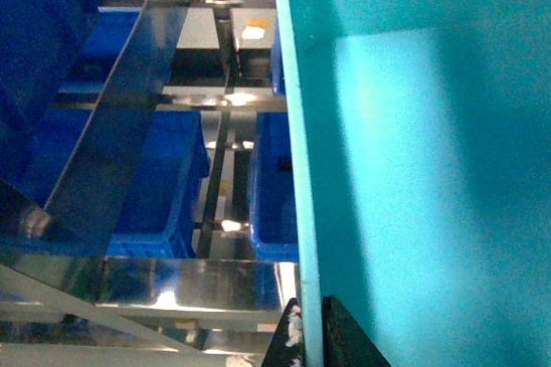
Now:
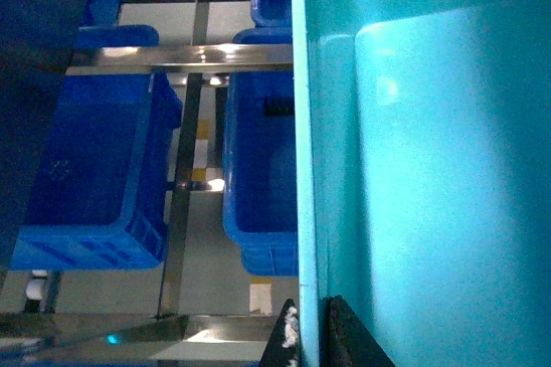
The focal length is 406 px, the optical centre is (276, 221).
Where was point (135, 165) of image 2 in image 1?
[179, 193]
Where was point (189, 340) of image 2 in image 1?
[207, 350]
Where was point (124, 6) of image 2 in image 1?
[165, 88]
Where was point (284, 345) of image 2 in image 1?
on the gripper
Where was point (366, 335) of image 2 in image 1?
on the gripper
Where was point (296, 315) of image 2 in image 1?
on the gripper
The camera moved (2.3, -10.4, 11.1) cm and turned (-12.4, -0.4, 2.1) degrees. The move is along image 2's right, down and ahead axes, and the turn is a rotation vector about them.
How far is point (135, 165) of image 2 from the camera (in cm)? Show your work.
In image 1: (179, 193)
Lens distortion: small
Without the rotation = (179, 193) rotated by (12.4, 0.4, -2.1) degrees = (176, 106)
Shift in y = 106 − 165 = -59 px
Pixels from centre = 106 − 221 = -115 px
Depth = (focal length × move down − pixels from centre × move ahead) ÷ shift = (406 × (-10.4) − (-115) × 11.1) ÷ (-59) = (-4222.4 − (-1276.5)) ÷ (-59) = -2945.9 ÷ (-59) = 49.9 cm
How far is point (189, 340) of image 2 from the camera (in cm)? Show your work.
In image 1: (207, 350)
Lens distortion: small
Without the rotation = (207, 350) rotated by (12.4, 0.4, -2.1) degrees = (216, 260)
Shift in y = 260 − 340 = -80 px
Pixels from centre = 260 − 221 = 39 px
Depth = (focal length × move down − pixels from centre × move ahead) ÷ shift = (406 × (-10.4) − 39 × 11.1) ÷ (-80) = (-4222.4 − 432.9) ÷ (-80) = -4655.3 ÷ (-80) = 58.2 cm
